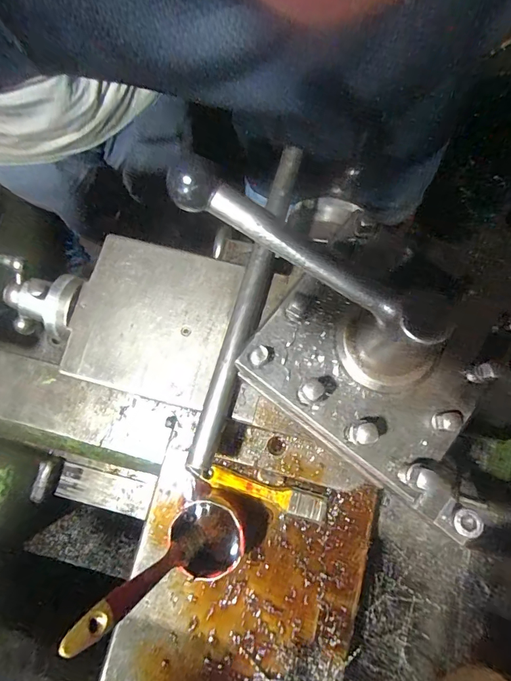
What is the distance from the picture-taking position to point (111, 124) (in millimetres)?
553

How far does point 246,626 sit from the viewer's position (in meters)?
0.363

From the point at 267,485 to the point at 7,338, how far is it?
96.8 centimetres

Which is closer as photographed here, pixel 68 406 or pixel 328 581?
pixel 328 581

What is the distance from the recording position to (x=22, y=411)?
0.452 metres

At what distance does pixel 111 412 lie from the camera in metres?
0.452

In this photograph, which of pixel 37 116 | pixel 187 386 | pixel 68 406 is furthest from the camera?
pixel 37 116

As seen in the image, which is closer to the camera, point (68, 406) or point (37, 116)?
point (68, 406)

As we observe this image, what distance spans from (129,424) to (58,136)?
38.9 centimetres

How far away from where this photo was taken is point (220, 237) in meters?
0.631

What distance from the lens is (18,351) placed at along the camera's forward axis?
1.545 feet

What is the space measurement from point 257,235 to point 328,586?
0.340 meters

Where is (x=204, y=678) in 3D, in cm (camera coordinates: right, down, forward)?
(-4.5, 30.2, 35.4)

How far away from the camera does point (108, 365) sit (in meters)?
0.351

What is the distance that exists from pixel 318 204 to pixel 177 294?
21.3 centimetres

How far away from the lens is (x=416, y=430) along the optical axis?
9.68 inches

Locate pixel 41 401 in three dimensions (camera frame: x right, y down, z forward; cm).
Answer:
(-24.7, 7.0, 45.6)

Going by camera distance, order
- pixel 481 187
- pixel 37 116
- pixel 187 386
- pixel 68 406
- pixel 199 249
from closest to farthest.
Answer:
1. pixel 187 386
2. pixel 68 406
3. pixel 37 116
4. pixel 199 249
5. pixel 481 187

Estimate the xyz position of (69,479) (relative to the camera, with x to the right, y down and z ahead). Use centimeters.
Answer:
(-22.8, 17.0, 48.7)

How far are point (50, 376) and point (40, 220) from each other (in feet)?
2.757

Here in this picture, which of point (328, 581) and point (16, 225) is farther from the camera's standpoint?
point (16, 225)

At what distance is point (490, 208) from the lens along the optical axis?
1233 millimetres

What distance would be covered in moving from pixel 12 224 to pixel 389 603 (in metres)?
1.122
